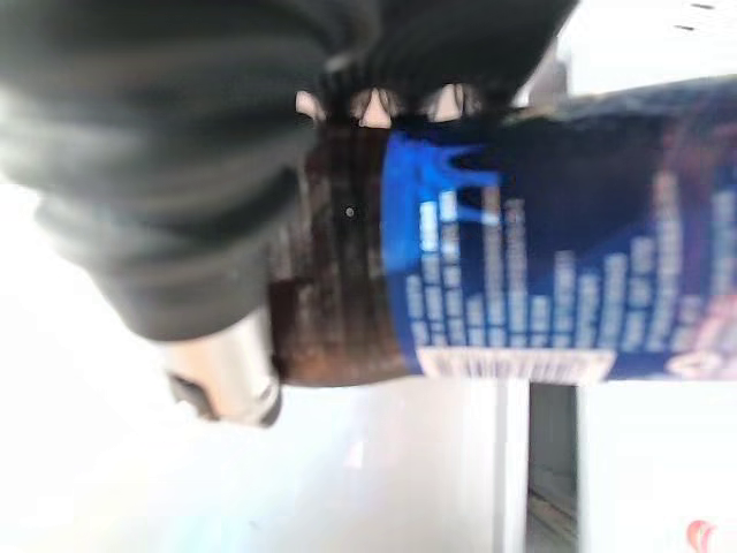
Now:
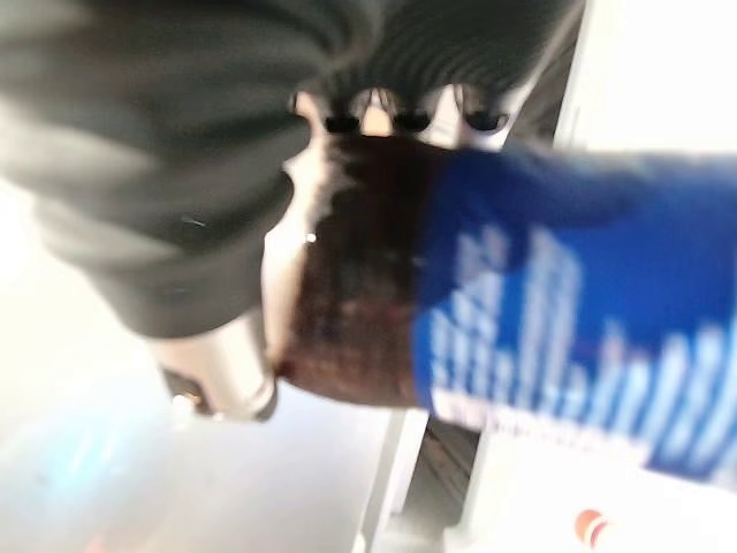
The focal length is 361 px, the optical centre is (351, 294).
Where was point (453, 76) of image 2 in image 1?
on the gripper
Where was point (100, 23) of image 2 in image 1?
on the gripper
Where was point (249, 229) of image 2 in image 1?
on the gripper
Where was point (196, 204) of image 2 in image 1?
on the gripper
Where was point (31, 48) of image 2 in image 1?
on the gripper
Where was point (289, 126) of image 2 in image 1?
on the gripper
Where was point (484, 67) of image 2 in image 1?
on the gripper
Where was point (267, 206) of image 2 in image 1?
on the gripper
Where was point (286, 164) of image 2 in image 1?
on the gripper
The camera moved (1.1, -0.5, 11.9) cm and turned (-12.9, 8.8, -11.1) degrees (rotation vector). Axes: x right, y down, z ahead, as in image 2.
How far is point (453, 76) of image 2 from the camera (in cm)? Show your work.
Same point in image 1: it moves with the camera, so can't triangulate
Estimated depth ≈ 7.4 cm
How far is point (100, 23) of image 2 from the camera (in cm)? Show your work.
Same point in image 1: it moves with the camera, so can't triangulate
Estimated depth ≈ 3.5 cm
